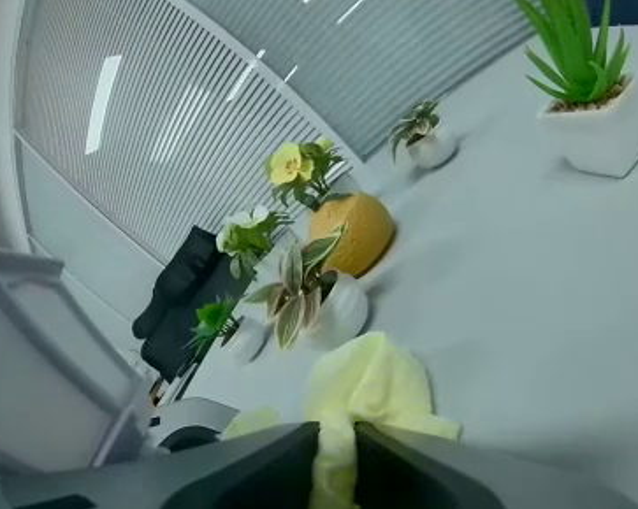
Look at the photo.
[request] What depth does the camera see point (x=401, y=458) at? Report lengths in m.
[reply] 0.064m.
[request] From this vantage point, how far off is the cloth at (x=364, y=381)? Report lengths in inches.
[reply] 4.3in.
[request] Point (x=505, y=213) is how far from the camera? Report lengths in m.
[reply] 0.165m.
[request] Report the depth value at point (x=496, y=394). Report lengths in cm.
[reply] 9.1cm.
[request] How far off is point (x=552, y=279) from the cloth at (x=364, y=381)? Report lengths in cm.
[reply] 10.8cm.
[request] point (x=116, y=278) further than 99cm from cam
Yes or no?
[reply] Yes.
